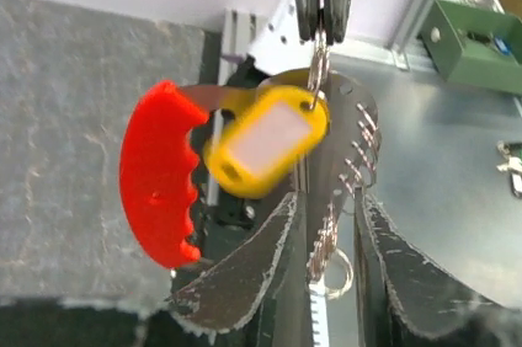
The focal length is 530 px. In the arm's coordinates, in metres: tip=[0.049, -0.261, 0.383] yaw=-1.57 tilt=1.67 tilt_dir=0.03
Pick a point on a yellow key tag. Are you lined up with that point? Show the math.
Yellow key tag: pixel (275, 133)
Going straight down, the gripper lands: below the image
Gap right in the image ≈ -0.017 m
Gap up in the image ≈ 0.021 m
Image right, in the arm's axes = (cos(yaw), sin(yaw)) = (cos(-1.57), sin(-1.57)) = (0.001, -1.000)
Image up, in the arm's axes = (-sin(yaw), cos(yaw)) = (1.000, 0.001)
Move = gap right × image right + gap up × image up = -0.017 × (0.001, -1.000) + 0.021 × (1.000, 0.001) = (0.021, 0.017) m
Goal = tip + move = (0.049, -0.261) + (0.021, 0.017) = (0.070, -0.244) m
Length of the move = √(0.021² + 0.017²) = 0.027 m
Lined up (within 0.02 m)? 0.027 ≥ 0.02, so no
